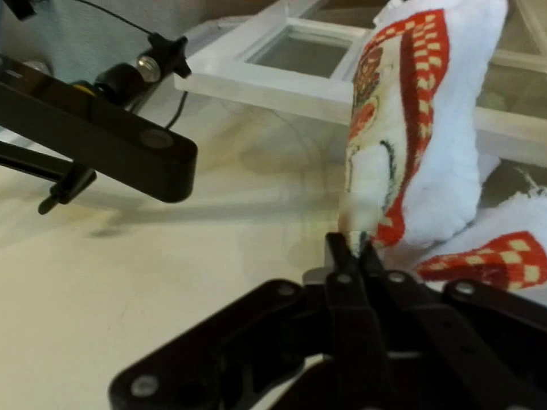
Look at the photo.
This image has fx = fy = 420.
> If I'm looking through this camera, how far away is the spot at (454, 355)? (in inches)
3.4 in
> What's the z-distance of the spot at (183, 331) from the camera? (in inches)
14.5 in
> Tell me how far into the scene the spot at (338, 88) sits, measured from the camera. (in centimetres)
43.3 cm
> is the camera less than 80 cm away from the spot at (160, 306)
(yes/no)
Yes
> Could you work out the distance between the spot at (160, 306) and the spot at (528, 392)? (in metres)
0.361 m
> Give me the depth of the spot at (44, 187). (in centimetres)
61.5 cm
